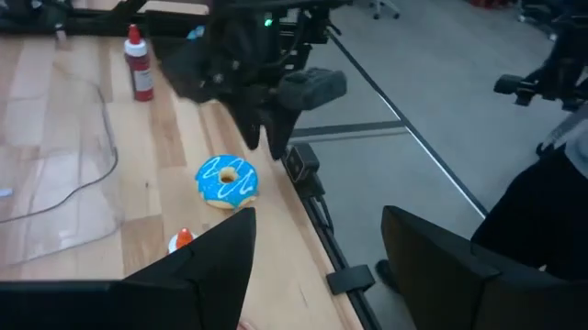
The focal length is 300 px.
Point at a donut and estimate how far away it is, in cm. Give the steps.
Pixel: (225, 178)
Endpoints: (197, 181), (257, 181)
Span in the image = 257 - 197 = 60 px
Real span ~ 7.9 cm
Distance from the camera = focal length * real span / span in the image = 300 * 7.9 / 60 = 39.5 cm
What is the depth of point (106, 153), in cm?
41.2
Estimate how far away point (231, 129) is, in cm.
50.6
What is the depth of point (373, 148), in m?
1.95
